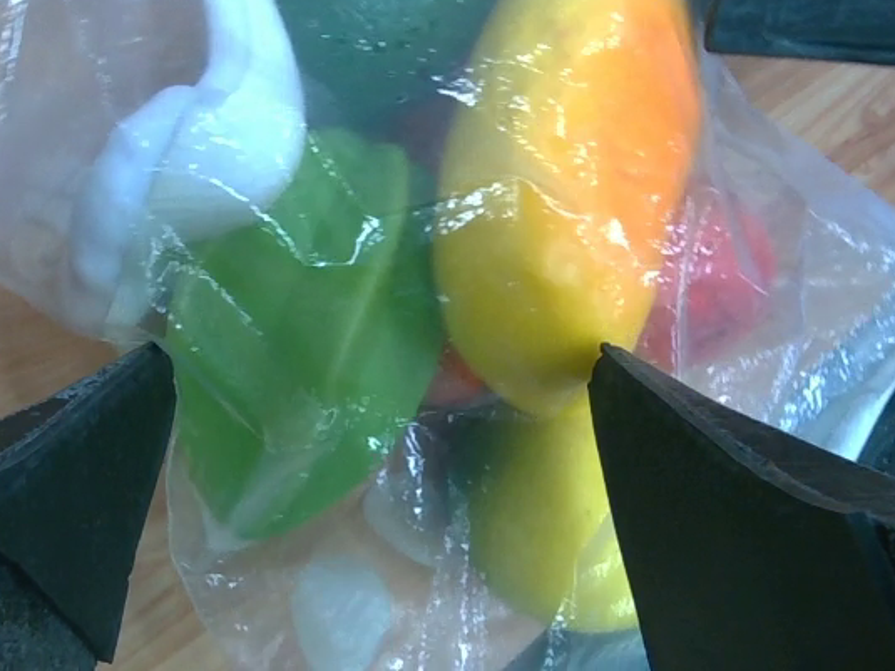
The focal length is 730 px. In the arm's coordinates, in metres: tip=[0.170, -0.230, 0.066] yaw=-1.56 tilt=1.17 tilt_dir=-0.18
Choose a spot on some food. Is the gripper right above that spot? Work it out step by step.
Food: pixel (571, 151)
Going straight down, the gripper lands at: (382, 360)
Error right in the picture ≈ 0.027 m
Error up in the picture ≈ 0.041 m
Picture right, in the arm's axes = (cos(yaw), sin(yaw)) = (cos(-1.56), sin(-1.56)) = (0.011, -1.000)
Picture up, in the arm's axes = (-sin(yaw), cos(yaw)) = (1.000, 0.011)
Move = error right · picture right + error up · picture up = 0.027 · (0.011, -1.000) + 0.041 · (1.000, 0.011) = (0.041, -0.027) m
Goal = tip + move = (0.170, -0.230) + (0.041, -0.027) = (0.211, -0.257) m
Length of the move = √(0.041² + (-0.027)²) = 0.049 m
Lined up (within 0.02 m)? 0.049 ≥ 0.02, so no
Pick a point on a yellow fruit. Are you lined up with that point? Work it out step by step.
Yellow fruit: pixel (546, 554)
Going straight down, the gripper lands at: (382, 360)
Error right in the picture ≈ 0.040 m
Error up in the picture ≈ -0.039 m
Picture right, in the arm's axes = (cos(yaw), sin(yaw)) = (cos(-1.56), sin(-1.56)) = (0.011, -1.000)
Picture up, in the arm's axes = (-sin(yaw), cos(yaw)) = (1.000, 0.011)
Move = error right · picture right + error up · picture up = 0.040 · (0.011, -1.000) + (-0.039) · (1.000, 0.011) = (-0.039, -0.040) m
Goal = tip + move = (0.170, -0.230) + (-0.039, -0.040) = (0.131, -0.270) m
Length of the move = √((-0.039)² + (-0.040)²) = 0.056 m
Lined up (within 0.02 m)? 0.056 ≥ 0.02, so no
